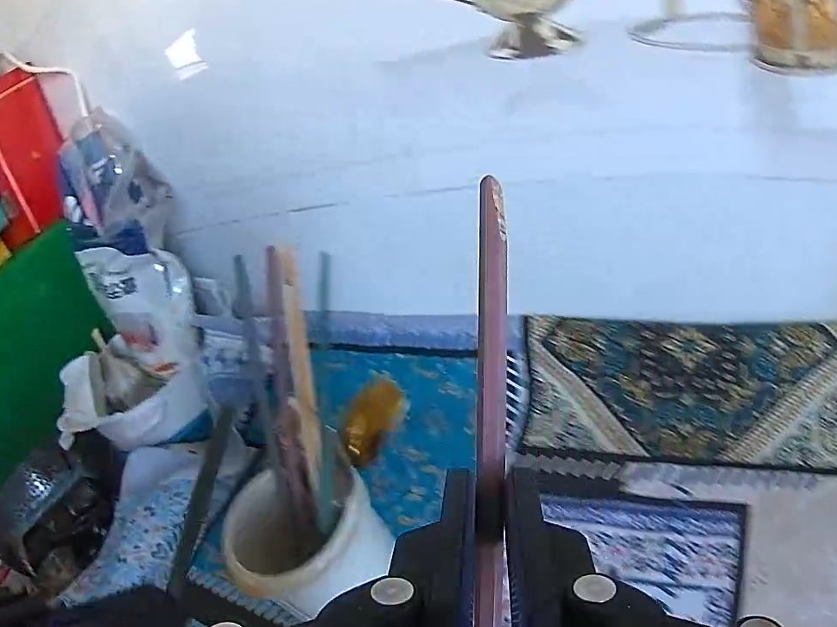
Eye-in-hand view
Between the patterned blue cloth at (x=694, y=382) and the amber tape roll at (x=370, y=425), which one has the shorter length in reality? Answer: amber tape roll
To reach the amber tape roll at (x=370, y=425), which is stationary, would the flat mauve utensil handle at (x=493, y=321) move closer to the camera or farther from the camera? Answer: farther
To reach the patterned blue cloth at (x=694, y=382), which way would the flat mauve utensil handle at (x=493, y=321) need to slide across the image, right or left? Answer: right
How do I get the patterned blue cloth at (x=694, y=382) to the location of the amber tape roll at (x=370, y=425)? Answer in camera directions: left/right, up/down, forward/back. (Unit: cm) Count right and down and forward as positive. Answer: -20.4, 1.5, -10.1
Image-space vertical direction of the flat mauve utensil handle at (x=493, y=321) relative to the amber tape roll at (x=370, y=425): up or down? Answer: up
